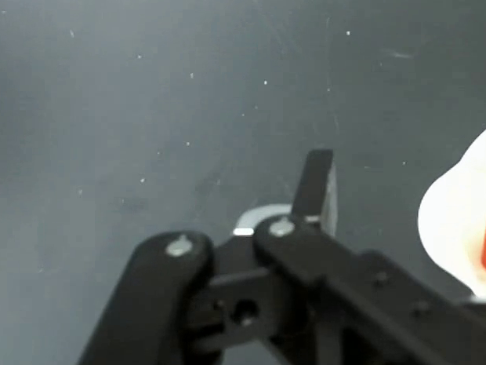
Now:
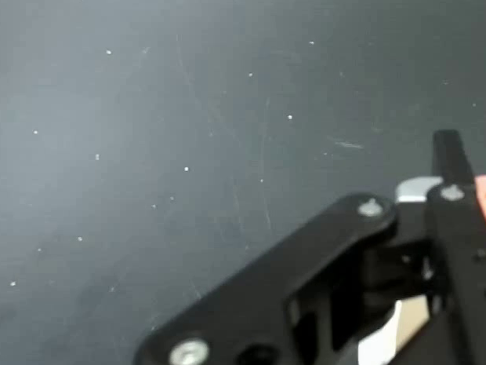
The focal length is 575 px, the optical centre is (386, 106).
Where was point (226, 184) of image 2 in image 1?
[299, 93]
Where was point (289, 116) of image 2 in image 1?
[347, 32]
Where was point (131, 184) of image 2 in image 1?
[222, 97]
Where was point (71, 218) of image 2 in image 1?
[178, 127]
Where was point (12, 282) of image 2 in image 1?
[141, 179]
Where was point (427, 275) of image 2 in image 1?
on the gripper
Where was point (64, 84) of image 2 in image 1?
[155, 13]
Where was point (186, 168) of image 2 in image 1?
[265, 81]
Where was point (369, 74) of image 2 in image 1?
out of view
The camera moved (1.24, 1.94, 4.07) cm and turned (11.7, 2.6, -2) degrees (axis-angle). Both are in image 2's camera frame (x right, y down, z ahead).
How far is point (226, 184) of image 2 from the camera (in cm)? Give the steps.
Match in image 1: (299, 93)
Lens distortion: small
With the camera's turn undone = (299, 93) rotated by (-11.7, -2.6, 2) degrees = (269, 208)
Disparity in x = 269 - 226 = 43 px
Pixels from centre = 269 - 386 = -117 px
Depth = (focal length * move right - pixels from centre * move ahead) / disparity = (575 * 1.24 - (-117) * 4.07) / 43 = (713 - (-476.19)) / 43 = 1189.19 / 43 = 27.7 cm
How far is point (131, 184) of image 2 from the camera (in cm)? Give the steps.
Match in image 1: (222, 97)
Lens distortion: small
With the camera's turn undone = (222, 97) rotated by (-11.7, -2.6, 2) degrees = (189, 210)
Disparity in x = 189 - 131 = 58 px
Pixels from centre = 189 - 386 = -197 px
Depth = (focal length * move right - pixels from centre * move ahead) / disparity = (575 * 1.24 - (-197) * 4.07) / 58 = (713 - (-801.79)) / 58 = 1514.79 / 58 = 26.1 cm
